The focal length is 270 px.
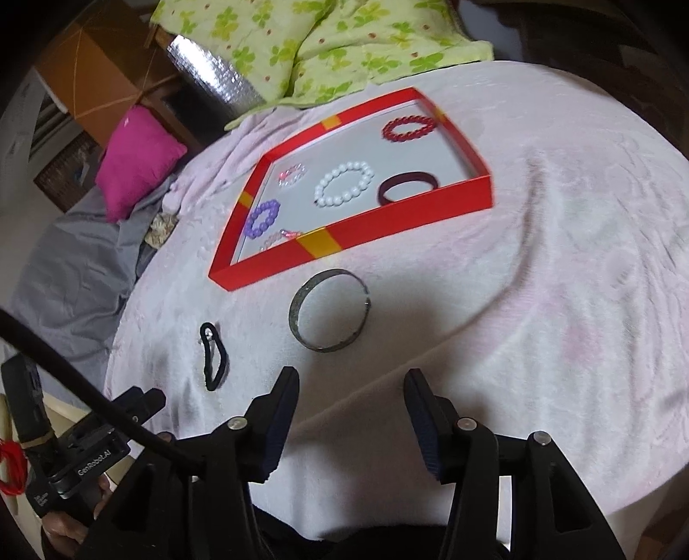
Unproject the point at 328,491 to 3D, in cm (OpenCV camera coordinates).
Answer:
(-1.3, 11.4, 13.2)

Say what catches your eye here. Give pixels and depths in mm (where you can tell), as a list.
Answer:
- red tray (387,228): 189 mm
- metal cuff bangle (329,315)
- dark band (407,185)

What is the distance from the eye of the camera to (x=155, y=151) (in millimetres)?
574

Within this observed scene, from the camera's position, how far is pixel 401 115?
0.286 m

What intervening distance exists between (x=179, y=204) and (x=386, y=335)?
2.415ft

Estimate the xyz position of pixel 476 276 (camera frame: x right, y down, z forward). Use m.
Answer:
(0.078, -0.017, 0.149)

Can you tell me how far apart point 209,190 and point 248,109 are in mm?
557

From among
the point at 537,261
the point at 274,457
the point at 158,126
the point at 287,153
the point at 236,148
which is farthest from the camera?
the point at 158,126

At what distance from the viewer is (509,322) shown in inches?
4.97

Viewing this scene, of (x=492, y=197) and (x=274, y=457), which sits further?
(x=492, y=197)

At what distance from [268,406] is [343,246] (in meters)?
0.146

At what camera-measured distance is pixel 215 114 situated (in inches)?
31.39

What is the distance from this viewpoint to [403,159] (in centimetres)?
23.3

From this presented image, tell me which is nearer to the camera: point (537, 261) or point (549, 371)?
point (549, 371)

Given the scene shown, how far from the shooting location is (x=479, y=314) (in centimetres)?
13.8

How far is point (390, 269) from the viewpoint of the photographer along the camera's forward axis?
0.180 metres

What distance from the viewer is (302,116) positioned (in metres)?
0.517

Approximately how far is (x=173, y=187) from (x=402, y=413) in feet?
2.748
